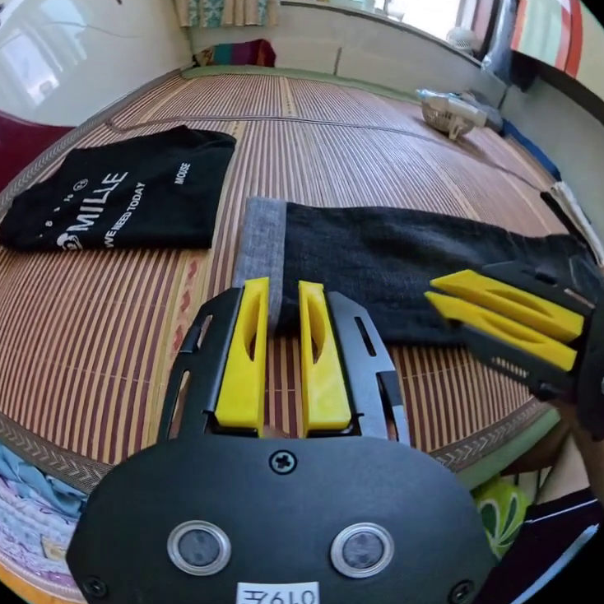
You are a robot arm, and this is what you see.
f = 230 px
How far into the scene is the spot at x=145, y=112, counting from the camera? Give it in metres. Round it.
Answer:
From the lens, the spot at x=145, y=112 is about 0.66 m away.
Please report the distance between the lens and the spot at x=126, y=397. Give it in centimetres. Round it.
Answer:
The range from the camera to the spot at x=126, y=397 is 22 cm.
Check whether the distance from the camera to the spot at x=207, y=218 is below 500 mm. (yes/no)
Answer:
Yes.
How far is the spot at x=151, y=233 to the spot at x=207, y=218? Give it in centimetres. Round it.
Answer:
The Euclidean distance from the spot at x=151, y=233 to the spot at x=207, y=218 measures 10 cm.
